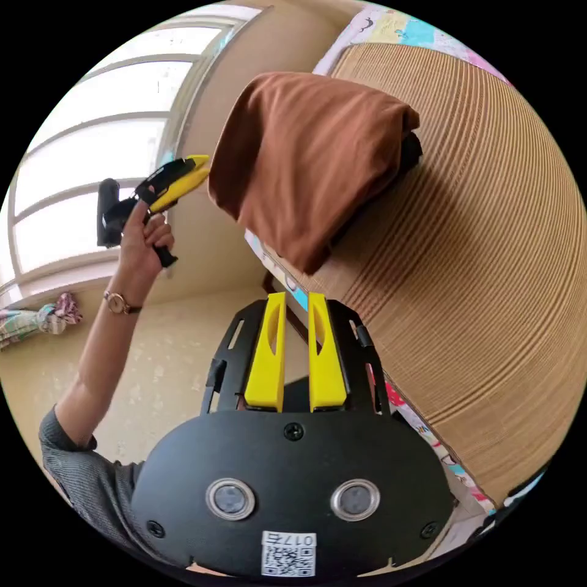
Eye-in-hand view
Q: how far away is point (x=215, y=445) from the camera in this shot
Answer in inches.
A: 1.5
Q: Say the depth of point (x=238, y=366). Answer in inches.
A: 2.8
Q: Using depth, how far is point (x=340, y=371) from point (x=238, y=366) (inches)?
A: 1.8
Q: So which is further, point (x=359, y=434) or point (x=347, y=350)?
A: point (x=347, y=350)
